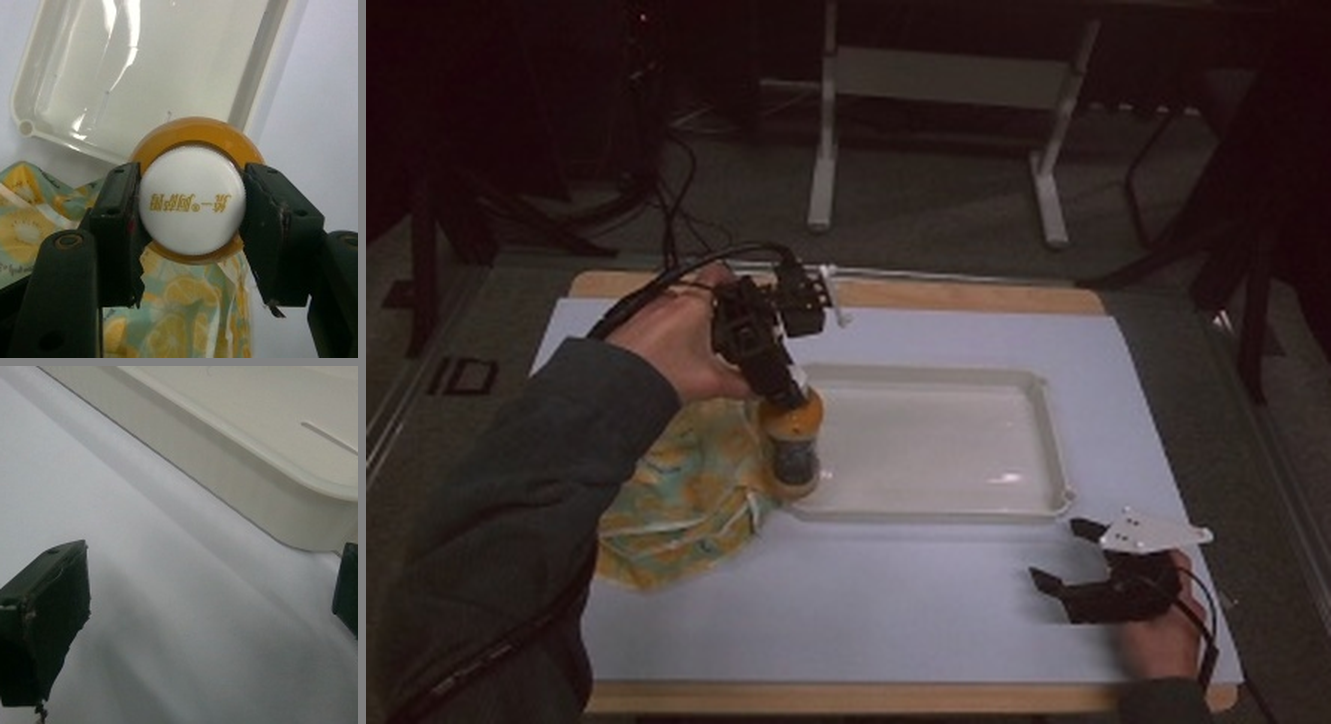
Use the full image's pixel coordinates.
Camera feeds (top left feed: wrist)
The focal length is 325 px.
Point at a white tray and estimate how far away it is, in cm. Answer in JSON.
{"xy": [145, 67], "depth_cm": 30.7}
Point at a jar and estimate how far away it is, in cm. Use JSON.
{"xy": [190, 200], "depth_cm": 9.5}
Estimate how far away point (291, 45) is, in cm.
29.8
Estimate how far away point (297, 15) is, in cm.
29.6
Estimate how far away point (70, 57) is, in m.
0.31
